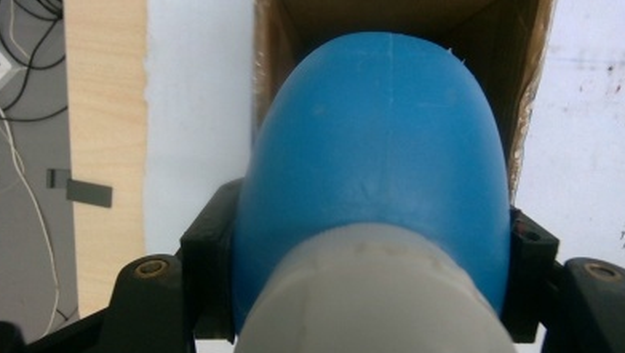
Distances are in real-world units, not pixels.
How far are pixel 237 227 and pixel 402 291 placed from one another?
42 mm

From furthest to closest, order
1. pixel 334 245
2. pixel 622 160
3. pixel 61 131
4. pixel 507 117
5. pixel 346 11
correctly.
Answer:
pixel 61 131, pixel 622 160, pixel 346 11, pixel 507 117, pixel 334 245

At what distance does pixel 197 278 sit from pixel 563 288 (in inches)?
2.93

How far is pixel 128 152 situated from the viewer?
331mm

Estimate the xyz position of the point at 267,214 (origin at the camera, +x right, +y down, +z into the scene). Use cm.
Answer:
(-0.9, 0.8, 7.3)

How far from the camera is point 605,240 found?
285mm

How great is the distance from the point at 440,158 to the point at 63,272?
1.408 m

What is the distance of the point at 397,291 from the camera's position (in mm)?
51

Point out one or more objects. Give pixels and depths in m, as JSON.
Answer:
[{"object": "blue bottle", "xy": [376, 162], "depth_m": 0.070}, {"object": "box", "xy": [528, 90], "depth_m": 0.123}]

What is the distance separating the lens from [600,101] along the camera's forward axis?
27.2cm

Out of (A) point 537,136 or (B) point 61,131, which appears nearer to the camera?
(A) point 537,136

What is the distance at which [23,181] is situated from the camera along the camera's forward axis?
1.089 metres

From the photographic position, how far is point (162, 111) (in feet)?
1.011

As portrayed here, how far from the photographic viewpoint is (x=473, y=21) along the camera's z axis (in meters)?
0.160

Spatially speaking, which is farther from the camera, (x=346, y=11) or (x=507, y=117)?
(x=346, y=11)

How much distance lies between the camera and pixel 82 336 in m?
0.064

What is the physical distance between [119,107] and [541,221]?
387 mm

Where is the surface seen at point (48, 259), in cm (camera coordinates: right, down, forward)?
(-86.9, 27.4, 113.8)
